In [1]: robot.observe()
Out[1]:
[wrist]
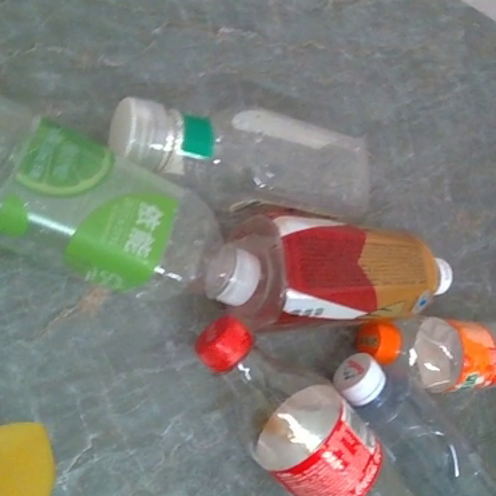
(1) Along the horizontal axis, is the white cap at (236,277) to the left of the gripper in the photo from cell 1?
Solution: yes
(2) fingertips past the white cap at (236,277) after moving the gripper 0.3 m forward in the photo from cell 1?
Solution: yes
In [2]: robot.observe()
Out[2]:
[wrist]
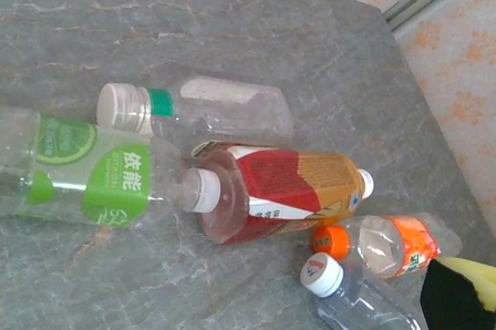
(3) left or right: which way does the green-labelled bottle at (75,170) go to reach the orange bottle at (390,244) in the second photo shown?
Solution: right
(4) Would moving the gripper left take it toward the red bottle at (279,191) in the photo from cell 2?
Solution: no
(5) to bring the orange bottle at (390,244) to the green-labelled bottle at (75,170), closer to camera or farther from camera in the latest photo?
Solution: closer
